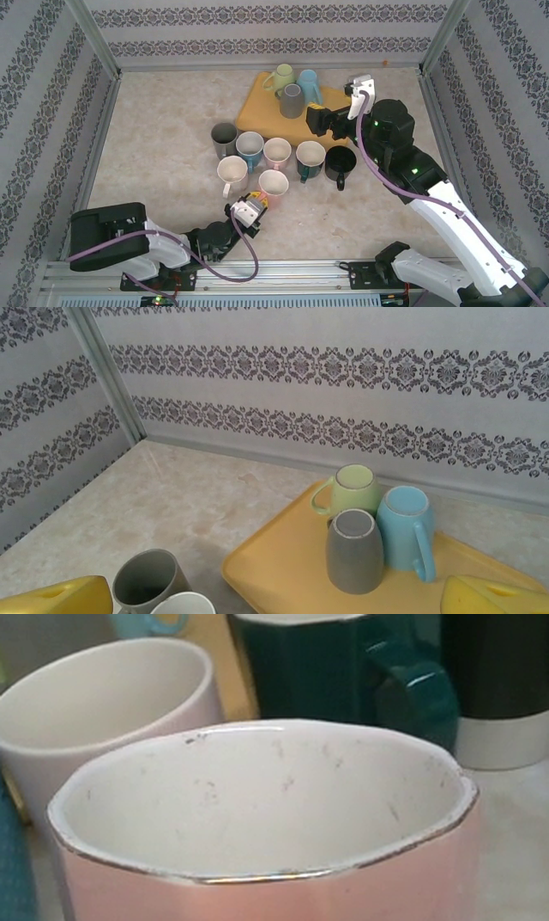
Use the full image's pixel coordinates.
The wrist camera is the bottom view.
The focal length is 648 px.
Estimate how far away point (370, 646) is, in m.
0.22
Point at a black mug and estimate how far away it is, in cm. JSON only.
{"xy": [528, 624], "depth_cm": 26.0}
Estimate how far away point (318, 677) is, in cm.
23.0
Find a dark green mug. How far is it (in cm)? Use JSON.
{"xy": [339, 641], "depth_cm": 22.0}
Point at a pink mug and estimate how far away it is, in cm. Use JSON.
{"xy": [274, 838], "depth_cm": 16.3}
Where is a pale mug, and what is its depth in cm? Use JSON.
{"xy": [102, 696], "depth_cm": 26.4}
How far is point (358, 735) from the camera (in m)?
0.15
